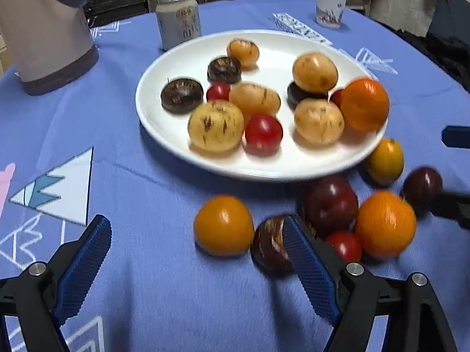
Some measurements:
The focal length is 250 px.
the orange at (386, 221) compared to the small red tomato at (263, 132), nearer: the orange
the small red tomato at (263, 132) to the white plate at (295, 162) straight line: 3.8 cm
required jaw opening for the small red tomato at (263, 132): 3.1 cm
